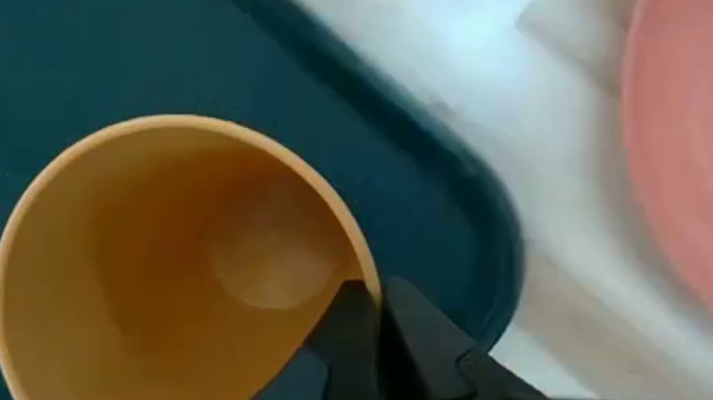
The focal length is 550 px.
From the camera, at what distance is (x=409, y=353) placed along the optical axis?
0.074 m

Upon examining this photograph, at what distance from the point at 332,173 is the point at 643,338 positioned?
167mm

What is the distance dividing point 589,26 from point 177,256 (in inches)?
8.50

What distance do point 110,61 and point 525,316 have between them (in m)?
0.258

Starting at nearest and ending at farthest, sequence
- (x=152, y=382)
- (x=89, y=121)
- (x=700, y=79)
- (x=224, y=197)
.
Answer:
1. (x=152, y=382)
2. (x=224, y=197)
3. (x=700, y=79)
4. (x=89, y=121)

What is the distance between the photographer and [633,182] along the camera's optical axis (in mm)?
260

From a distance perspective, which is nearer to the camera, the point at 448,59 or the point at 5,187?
the point at 448,59

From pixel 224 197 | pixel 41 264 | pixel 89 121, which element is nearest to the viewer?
pixel 41 264

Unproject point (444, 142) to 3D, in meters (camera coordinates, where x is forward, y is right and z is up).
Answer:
(0.256, 0.040, 0.026)

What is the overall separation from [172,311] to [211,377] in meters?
0.023

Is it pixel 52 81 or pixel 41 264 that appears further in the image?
pixel 52 81

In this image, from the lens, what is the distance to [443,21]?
0.274 metres

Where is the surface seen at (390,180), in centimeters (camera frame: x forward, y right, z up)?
(27.6, 1.6, 0.9)

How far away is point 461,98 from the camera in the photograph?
27.4 cm

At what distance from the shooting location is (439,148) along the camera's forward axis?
0.259m

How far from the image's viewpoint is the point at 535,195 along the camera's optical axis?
0.887ft

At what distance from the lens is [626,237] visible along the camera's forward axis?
0.871 ft

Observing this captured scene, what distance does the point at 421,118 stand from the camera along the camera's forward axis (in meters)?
0.257

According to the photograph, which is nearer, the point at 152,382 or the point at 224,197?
the point at 152,382

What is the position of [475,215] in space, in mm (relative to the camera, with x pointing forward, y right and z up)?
(265, 55, -8)

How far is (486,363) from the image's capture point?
7.2 centimetres

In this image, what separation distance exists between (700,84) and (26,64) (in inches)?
13.78

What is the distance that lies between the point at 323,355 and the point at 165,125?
0.176 ft
